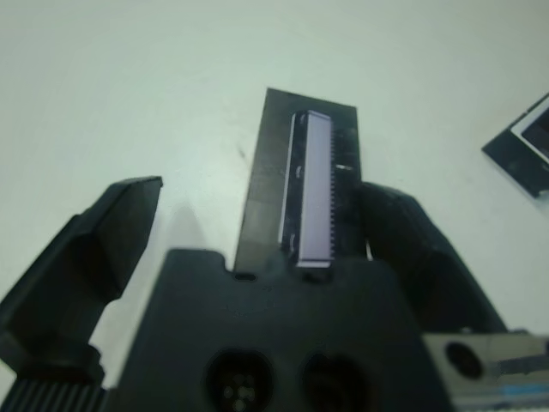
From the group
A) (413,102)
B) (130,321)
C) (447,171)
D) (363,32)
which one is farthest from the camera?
(363,32)

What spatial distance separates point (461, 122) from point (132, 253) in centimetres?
23.8

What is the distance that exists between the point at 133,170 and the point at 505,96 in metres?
0.308

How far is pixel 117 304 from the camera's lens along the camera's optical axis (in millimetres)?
105

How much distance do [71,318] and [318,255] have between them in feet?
0.249

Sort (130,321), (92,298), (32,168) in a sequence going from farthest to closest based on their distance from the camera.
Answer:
1. (32,168)
2. (130,321)
3. (92,298)

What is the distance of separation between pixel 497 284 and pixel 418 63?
189 millimetres

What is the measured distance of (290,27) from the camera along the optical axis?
215 millimetres

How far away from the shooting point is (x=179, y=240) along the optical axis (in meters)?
0.121

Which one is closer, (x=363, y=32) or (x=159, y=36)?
(x=159, y=36)

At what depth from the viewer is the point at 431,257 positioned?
0.071 metres

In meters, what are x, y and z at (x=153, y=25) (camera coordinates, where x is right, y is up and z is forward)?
(-0.081, 0.139, 0.192)

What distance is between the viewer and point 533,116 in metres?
0.177

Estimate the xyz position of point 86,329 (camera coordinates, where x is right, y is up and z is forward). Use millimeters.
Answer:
(-49, -34, 70)

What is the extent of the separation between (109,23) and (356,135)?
199 millimetres

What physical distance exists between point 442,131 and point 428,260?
0.157m

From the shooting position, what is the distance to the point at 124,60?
0.559ft

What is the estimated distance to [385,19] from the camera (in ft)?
0.812

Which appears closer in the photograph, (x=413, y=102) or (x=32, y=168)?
(x=32, y=168)

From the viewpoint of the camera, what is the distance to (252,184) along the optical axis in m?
0.109

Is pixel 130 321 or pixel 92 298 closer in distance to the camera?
pixel 92 298

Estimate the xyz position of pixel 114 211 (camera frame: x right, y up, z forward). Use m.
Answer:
(-0.045, -0.001, 0.078)

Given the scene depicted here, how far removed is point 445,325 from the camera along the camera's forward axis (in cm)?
6.6
